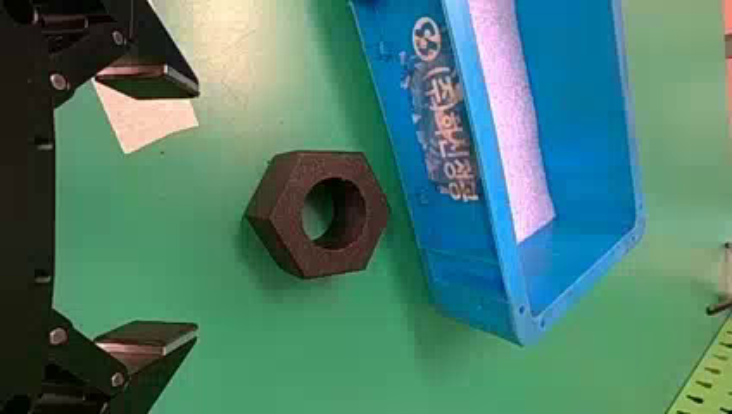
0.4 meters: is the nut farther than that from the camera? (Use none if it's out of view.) No
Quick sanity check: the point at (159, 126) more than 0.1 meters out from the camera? Yes
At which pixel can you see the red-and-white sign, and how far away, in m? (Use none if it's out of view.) none
